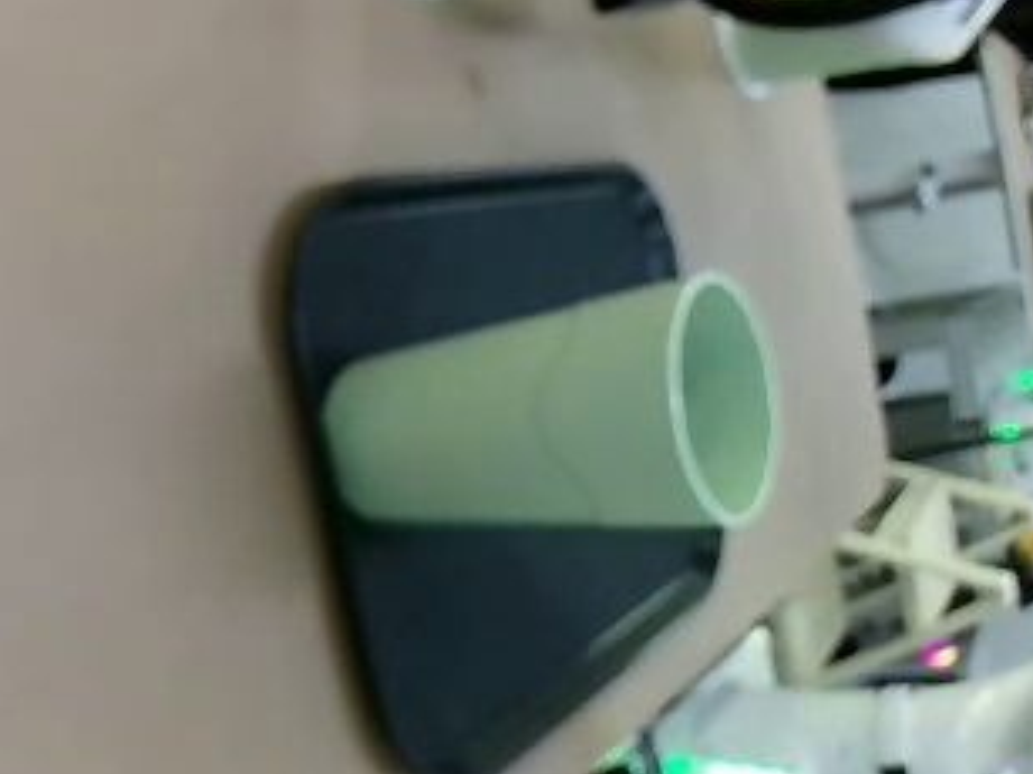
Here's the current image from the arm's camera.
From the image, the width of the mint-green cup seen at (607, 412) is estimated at 7 cm.
